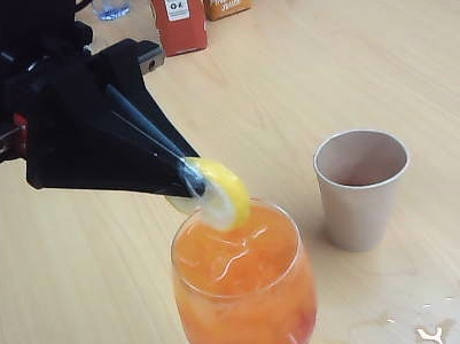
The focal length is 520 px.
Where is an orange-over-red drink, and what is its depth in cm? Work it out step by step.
Pixel: (244, 290)
Edges: (179, 308), (312, 277)
Size in the image = √((312 - 179)² + (308 - 277)²) = 137 px
Physical size ≈ 6.8 cm
Depth = focal length · physical size / size in the image = 520 · 6.8 / 137 = 25.8 cm
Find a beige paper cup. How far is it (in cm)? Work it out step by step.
Pixel: (359, 164)
Edges: (332, 242), (371, 131)
Size in the image = √((371 - 332)² + (242 - 131)²) = 118 px
Physical size ≈ 10.7 cm
Depth = focal length · physical size / size in the image = 520 · 10.7 / 118 = 47.2 cm
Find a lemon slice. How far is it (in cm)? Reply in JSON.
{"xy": [221, 204], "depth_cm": 25.0}
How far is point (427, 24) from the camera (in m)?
0.73
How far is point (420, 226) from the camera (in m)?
0.50
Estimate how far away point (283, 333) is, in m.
0.26
